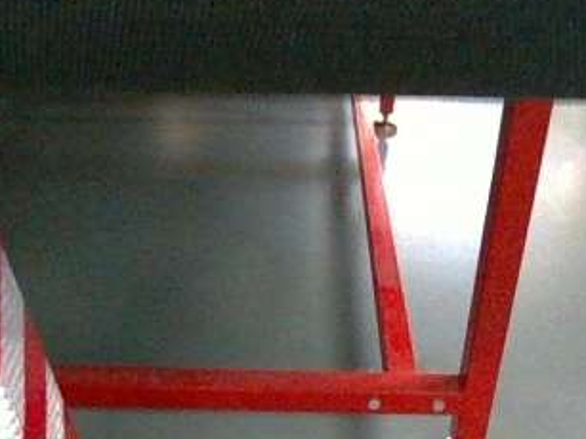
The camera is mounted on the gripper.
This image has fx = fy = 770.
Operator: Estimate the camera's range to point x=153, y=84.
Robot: 17.0 cm or so.
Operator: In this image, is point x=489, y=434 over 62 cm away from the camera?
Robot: Yep.
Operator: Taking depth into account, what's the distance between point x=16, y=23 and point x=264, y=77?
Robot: Best guess: 5.1 cm.
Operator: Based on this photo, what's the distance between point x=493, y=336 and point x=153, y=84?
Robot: ~78.0 cm
